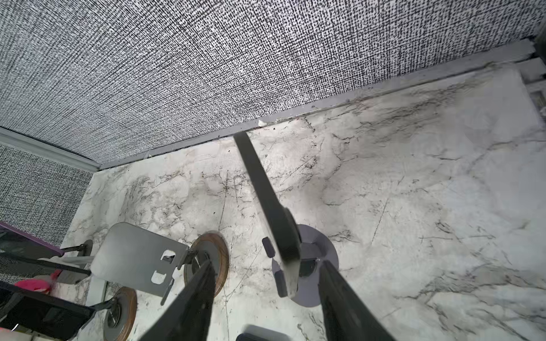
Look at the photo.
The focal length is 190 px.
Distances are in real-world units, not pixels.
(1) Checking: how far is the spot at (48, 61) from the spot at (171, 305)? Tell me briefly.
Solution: Straight line: 52.8 cm.
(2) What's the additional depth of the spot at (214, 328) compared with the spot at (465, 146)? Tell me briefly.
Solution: Looks like 6.5 cm.
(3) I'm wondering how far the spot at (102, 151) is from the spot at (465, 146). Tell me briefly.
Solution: Roughly 94.5 cm in a straight line.
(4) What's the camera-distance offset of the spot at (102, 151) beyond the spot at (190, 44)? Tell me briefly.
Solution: Looks like 40.1 cm.
